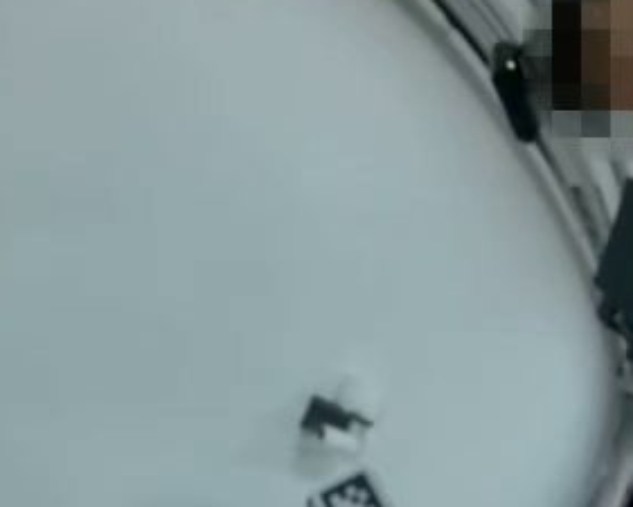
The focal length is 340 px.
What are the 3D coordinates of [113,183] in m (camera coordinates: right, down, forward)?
(-0.388, -0.158, 0.625)

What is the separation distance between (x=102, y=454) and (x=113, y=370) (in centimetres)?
18.4

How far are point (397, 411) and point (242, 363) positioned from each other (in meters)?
0.558

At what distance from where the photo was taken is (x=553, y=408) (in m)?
1.742

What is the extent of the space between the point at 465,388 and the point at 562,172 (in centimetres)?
124.0

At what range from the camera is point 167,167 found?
689mm

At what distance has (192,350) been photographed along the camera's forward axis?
2.185ft

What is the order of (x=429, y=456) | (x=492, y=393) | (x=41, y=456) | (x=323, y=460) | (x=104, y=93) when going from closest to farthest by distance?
(x=41, y=456) < (x=104, y=93) < (x=323, y=460) < (x=429, y=456) < (x=492, y=393)

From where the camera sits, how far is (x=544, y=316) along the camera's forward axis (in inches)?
63.51

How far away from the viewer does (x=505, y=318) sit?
137.5 centimetres

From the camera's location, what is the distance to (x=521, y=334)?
4.787ft

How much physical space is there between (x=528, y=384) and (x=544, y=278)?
532mm

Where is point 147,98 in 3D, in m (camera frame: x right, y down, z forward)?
(-0.337, -0.346, 0.683)

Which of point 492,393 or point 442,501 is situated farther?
point 492,393

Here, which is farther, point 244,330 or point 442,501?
point 442,501

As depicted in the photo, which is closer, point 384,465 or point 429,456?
point 384,465

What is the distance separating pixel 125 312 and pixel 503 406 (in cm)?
156.3

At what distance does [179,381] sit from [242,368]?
0.486 ft

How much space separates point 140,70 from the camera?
0.680 meters

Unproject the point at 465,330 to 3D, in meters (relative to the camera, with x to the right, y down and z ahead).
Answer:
(0.546, 0.253, 1.196)

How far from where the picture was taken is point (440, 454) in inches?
43.49

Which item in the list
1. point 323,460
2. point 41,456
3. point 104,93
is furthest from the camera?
point 323,460

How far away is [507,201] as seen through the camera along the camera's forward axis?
1.434 m
